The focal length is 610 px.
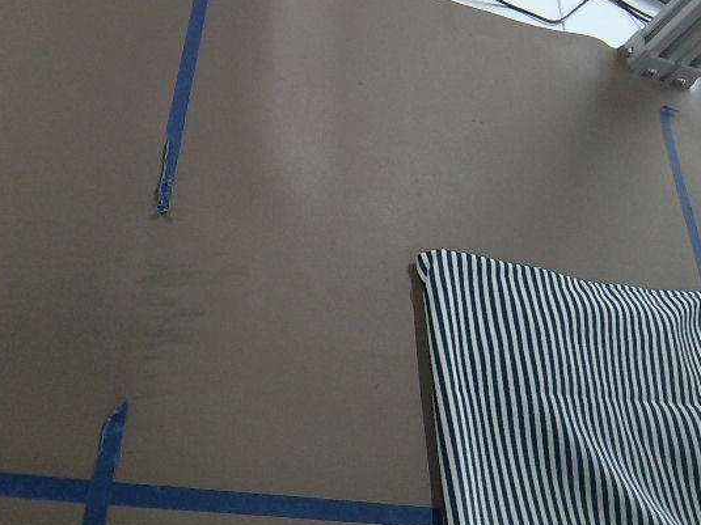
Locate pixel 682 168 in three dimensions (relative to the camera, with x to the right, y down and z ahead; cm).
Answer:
(27.5, -7.8, 51.5)

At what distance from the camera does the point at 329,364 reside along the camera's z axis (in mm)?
340

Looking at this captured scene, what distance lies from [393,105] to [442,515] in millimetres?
272

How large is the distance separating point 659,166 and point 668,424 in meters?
0.22

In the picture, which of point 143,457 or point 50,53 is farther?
point 50,53

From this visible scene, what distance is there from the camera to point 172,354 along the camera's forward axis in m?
0.31

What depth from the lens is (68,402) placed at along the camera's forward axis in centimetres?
28.8

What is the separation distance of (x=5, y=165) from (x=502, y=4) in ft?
1.92

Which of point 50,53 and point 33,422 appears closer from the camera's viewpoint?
point 33,422

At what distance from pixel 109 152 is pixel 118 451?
6.65 inches

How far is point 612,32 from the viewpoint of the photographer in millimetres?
753

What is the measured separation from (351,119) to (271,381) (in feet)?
0.64

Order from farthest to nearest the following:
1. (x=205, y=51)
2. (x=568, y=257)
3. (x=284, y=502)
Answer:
1. (x=568, y=257)
2. (x=205, y=51)
3. (x=284, y=502)

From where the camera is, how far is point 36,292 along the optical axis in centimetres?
30.3

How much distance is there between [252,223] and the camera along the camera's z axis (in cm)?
36.1

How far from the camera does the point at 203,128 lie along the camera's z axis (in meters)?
0.38

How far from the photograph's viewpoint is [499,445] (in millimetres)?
350

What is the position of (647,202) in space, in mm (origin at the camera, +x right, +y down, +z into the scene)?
(231, -47, 483)

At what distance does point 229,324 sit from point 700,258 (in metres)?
0.36

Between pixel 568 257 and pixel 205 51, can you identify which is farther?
pixel 568 257

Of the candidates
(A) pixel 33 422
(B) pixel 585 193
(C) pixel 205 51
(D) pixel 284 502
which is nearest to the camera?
(A) pixel 33 422

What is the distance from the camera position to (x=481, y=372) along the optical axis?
1.202 feet

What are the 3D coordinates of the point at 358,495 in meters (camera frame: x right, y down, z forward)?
(0.004, 0.120, 0.315)
